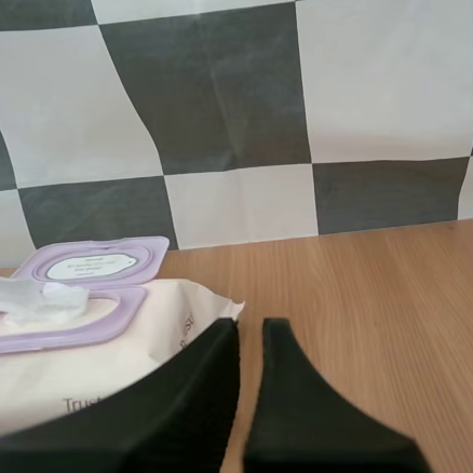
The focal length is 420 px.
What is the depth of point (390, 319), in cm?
32.9
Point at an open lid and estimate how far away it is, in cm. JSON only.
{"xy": [91, 265], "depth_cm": 31.7}
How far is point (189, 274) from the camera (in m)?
0.41
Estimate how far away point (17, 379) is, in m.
0.21
